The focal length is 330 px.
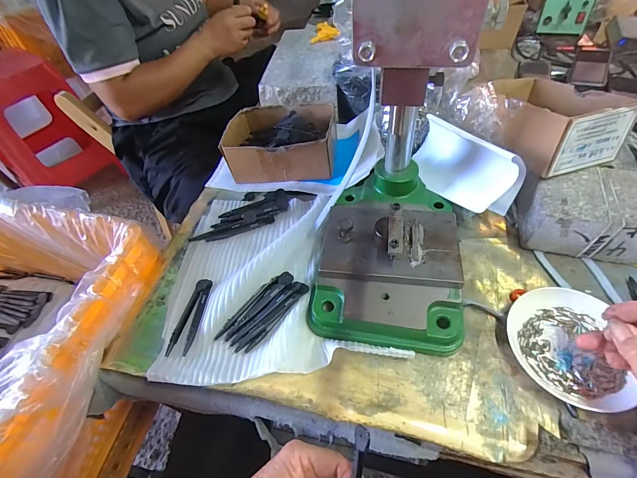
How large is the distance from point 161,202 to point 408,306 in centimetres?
63.7

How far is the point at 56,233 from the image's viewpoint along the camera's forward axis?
1.548ft

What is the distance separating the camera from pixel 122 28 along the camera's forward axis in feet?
1.948

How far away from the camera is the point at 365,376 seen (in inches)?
13.03

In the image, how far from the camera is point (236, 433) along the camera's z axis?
52.0 centimetres

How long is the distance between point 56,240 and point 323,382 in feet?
1.408

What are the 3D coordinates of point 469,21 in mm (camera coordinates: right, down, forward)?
(86, -124, 190)

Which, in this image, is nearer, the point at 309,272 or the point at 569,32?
the point at 309,272

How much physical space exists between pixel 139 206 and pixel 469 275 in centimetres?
122.4

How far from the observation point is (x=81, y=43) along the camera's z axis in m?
0.555

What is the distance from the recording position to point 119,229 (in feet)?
1.428

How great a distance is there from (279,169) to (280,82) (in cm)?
18.0

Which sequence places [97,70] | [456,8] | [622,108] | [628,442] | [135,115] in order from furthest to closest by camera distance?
1. [135,115]
2. [97,70]
3. [622,108]
4. [628,442]
5. [456,8]

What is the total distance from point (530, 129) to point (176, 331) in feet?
1.544

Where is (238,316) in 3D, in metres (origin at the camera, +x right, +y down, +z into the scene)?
(-0.089, 0.087, 0.373)

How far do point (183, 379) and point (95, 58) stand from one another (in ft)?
1.877

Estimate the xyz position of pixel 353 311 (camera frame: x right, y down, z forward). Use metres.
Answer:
(0.036, 0.074, 0.341)

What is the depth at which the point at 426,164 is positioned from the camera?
48.0 centimetres

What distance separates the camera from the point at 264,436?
0.342 m

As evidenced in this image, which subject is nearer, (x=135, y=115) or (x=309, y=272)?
(x=309, y=272)

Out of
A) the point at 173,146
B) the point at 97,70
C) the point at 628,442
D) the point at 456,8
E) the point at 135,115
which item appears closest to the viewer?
the point at 456,8

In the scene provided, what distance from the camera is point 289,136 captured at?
49.9 centimetres

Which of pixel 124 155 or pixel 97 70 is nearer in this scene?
pixel 97 70
